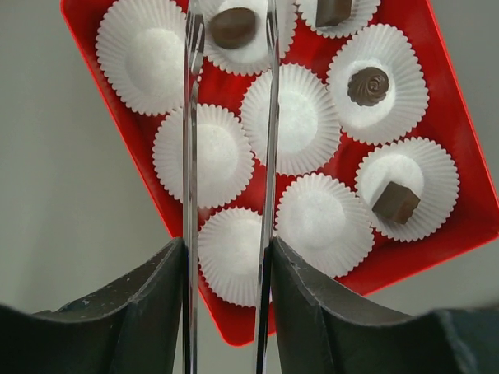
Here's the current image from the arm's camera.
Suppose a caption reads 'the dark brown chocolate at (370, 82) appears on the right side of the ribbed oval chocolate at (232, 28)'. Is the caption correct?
yes
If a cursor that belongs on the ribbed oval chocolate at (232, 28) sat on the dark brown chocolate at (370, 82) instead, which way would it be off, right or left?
right
